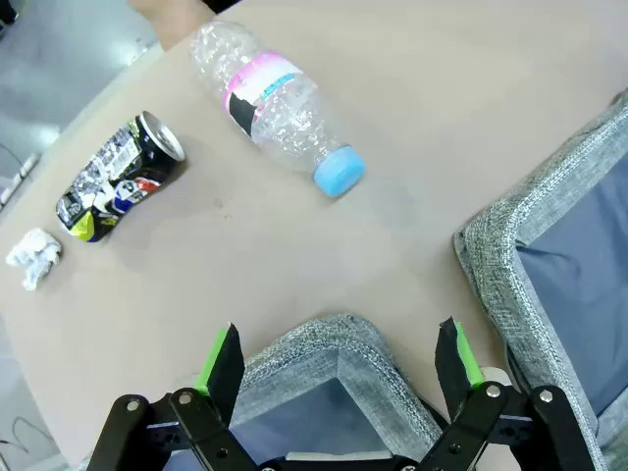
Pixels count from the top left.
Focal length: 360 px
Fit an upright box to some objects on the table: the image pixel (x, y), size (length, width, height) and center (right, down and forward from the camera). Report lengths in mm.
clear plastic bottle: [281, 109]; [170, 53, 50]; [-31, -94, 238] mm
crushed black can: [143, 153]; [111, 47, 50]; [-152, -42, 253] mm

